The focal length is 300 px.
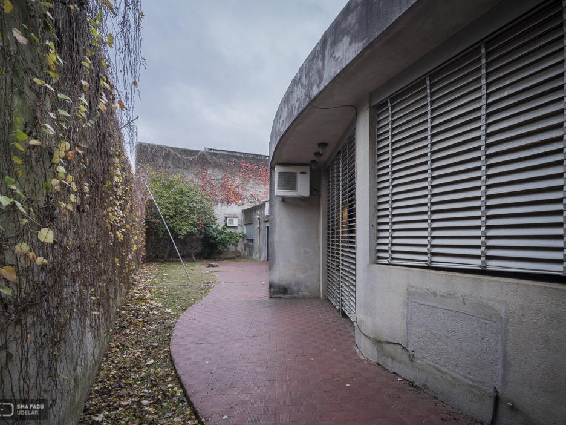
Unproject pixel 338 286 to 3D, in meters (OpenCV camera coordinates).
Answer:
(1.00, 1.33, 5.40)

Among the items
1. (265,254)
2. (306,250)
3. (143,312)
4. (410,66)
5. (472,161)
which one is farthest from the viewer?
(265,254)

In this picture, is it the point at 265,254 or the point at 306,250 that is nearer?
the point at 306,250

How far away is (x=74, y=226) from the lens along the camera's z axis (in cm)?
232

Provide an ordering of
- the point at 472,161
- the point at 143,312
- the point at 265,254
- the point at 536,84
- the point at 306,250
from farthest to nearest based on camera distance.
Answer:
1. the point at 265,254
2. the point at 306,250
3. the point at 143,312
4. the point at 472,161
5. the point at 536,84

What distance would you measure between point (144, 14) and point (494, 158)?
3.04m

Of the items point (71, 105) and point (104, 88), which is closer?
point (71, 105)

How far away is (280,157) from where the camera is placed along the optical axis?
610 cm

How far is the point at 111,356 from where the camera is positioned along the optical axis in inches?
144

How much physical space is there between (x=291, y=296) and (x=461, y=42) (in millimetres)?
5487

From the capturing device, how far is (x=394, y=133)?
3201 millimetres

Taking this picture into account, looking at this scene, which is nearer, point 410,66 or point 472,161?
point 472,161

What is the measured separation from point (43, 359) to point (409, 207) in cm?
307

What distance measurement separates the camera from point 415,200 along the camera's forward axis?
289 cm

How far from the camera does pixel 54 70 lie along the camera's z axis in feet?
6.14

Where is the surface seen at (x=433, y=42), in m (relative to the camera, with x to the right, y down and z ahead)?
(1.28, -1.44, 2.54)

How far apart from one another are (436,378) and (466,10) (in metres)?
2.90

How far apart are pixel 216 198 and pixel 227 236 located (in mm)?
2870

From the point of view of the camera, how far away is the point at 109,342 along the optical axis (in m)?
3.93

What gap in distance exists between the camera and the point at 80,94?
236cm

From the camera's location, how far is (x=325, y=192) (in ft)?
21.7

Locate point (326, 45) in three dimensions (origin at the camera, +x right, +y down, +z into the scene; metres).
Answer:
(0.49, -1.88, 3.41)

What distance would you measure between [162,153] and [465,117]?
16.4 meters
